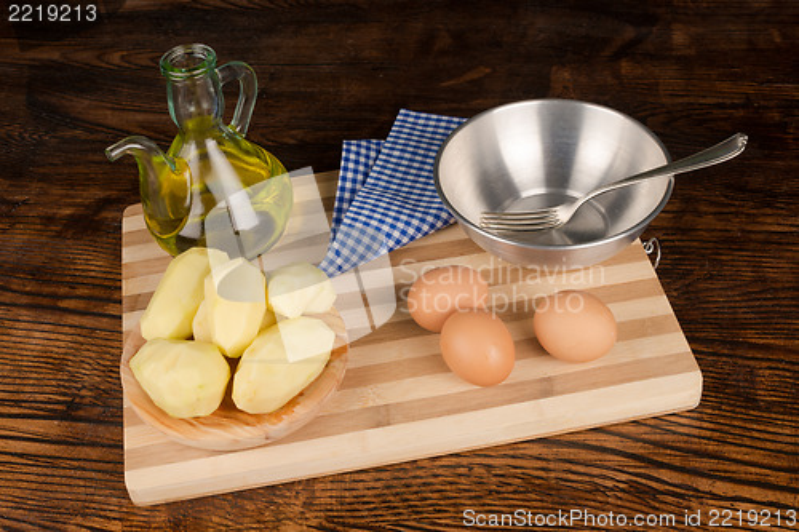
> Please report the distance between the lens and the blue checkered napkin at column 393, row 195. Use cm. Number only.
95.5
> Please report the distance between the lens and the wooden plate. Use cm. Number only.
78.8
> Please report the distance between the lens and the brown egg at column 574, row 326. Use cm. Number only.
80.4
> Please report the distance between the lens and the stainless steel bowl. Use cm. Number only.
95.2
> Please report the distance between the lens and the peeled potato at column 182, row 376. Use cm. Number only.
75.9
> Please report the distance between the lens and the silver fork. Use cm. Number only.
90.2
> Checking: how far is pixel column 500, row 150 from my camera right now? Use cm. Number only.
93.8
